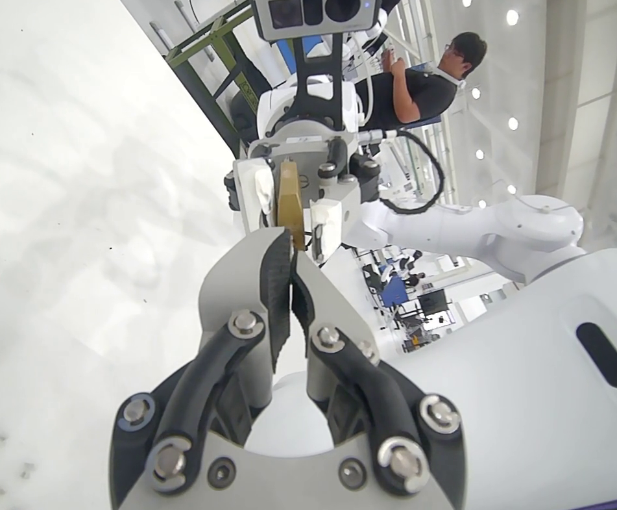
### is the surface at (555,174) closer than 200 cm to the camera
No.

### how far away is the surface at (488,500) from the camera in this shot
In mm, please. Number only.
327

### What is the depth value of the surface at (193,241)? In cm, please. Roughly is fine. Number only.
42

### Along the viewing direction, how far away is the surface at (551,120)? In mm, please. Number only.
4245

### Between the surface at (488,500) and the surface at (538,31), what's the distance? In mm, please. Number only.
5096

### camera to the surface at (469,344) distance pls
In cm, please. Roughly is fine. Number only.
40

